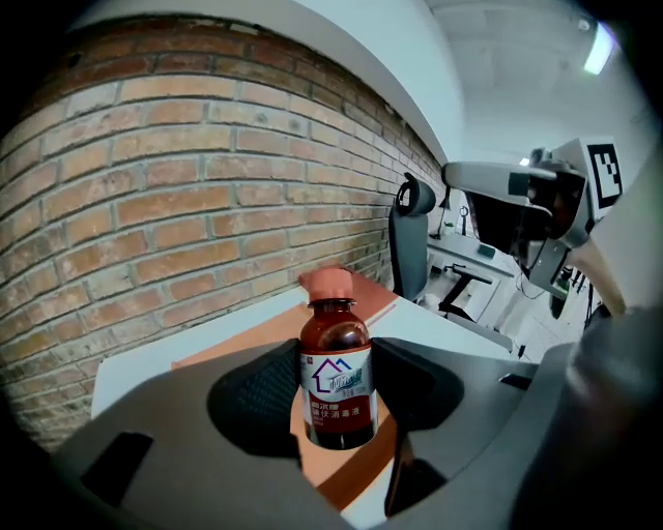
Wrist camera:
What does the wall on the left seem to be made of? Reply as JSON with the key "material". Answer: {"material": "brick"}
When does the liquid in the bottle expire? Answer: I can't tell the expiry date from this photo.
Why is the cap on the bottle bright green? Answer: It isn't green; it's a reddish pink.
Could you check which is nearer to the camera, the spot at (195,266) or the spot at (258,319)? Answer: spot at (195,266)
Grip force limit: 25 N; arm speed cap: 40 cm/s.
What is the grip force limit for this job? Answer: 25 N
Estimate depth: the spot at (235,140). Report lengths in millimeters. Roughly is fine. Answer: 231
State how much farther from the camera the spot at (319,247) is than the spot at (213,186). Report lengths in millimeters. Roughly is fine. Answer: 255
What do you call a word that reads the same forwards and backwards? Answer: A palindrome
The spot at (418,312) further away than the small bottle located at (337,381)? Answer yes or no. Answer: Yes
